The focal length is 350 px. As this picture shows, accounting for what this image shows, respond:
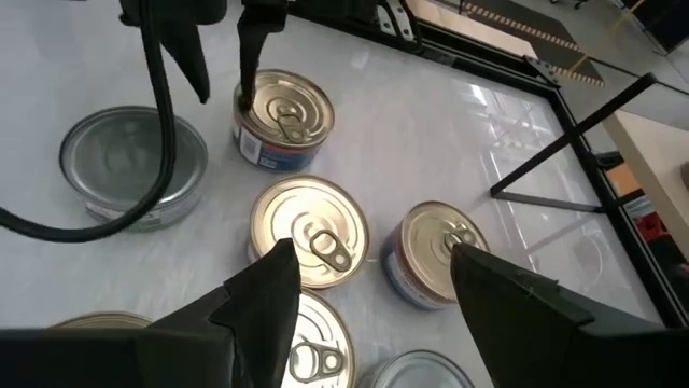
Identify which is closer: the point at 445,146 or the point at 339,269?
the point at 339,269

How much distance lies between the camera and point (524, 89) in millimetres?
579

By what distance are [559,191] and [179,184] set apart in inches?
18.21

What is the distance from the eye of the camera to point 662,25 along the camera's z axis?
438.7cm

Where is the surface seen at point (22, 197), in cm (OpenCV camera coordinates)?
(-21.3, 0.2, 22.3)

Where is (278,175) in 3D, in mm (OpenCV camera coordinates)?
(-63, -17, 307)

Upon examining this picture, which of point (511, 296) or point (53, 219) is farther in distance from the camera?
point (53, 219)

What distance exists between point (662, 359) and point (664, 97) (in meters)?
4.694

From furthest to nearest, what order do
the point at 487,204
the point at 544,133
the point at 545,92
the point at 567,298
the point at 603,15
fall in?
the point at 603,15 → the point at 545,92 → the point at 544,133 → the point at 487,204 → the point at 567,298

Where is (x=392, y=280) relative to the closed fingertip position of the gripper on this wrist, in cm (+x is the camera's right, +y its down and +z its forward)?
(2.5, 5.3, 18.0)

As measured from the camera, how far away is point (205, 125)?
30.6 centimetres

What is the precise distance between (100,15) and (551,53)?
140.69 inches

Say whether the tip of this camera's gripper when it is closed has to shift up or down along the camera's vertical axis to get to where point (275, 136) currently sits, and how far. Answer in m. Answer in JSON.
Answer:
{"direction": "up", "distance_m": 0.065}

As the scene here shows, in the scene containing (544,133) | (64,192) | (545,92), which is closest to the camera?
(64,192)

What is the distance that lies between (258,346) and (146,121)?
23.2cm

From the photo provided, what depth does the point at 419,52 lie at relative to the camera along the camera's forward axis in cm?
50.2

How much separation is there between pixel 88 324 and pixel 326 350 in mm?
123

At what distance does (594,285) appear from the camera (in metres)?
0.396

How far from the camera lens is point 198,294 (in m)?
0.233

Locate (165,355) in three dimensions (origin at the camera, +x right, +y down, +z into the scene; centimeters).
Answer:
(-2.2, 1.9, 4.0)

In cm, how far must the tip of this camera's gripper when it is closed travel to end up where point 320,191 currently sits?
15.8

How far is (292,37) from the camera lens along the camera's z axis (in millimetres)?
417

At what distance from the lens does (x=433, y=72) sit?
0.499m

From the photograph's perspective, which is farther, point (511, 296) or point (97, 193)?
point (97, 193)

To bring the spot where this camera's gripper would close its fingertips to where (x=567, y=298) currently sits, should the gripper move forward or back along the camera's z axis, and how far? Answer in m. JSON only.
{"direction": "back", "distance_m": 0.042}

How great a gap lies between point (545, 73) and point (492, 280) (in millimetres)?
653

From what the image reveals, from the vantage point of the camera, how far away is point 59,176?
9.37 inches
